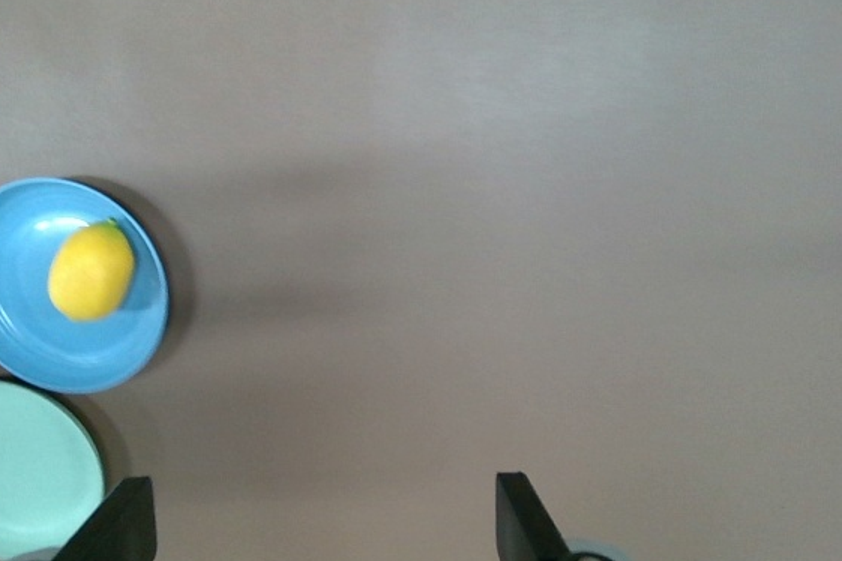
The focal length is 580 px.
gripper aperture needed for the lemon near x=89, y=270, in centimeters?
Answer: Just about 7.6 centimeters.
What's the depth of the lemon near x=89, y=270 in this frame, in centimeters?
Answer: The depth is 47.2 centimeters.
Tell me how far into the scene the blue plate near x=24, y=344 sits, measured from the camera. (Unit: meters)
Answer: Somewhere near 0.554 meters.
